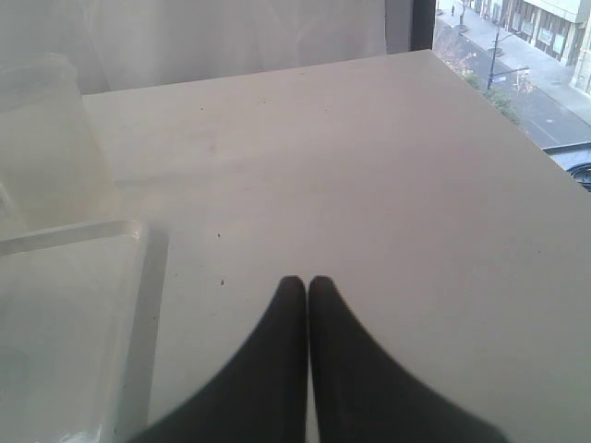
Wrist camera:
Prompt: Between the surface at (38, 368) and the surface at (260, 371), how far is it? (in m) Just the number.
Response: 0.302

Prompt: What's nearer the camera in this picture, the surface at (122, 80) or the surface at (451, 351)?
Response: surface at (451, 351)

Prompt: Work out how far the surface at (260, 371) is from the camera's viewpoint. (in m) Just the number.
Response: 0.074

Prompt: i need the depth for the surface at (391, 298)
(in m) Just the number.
Response: 0.334

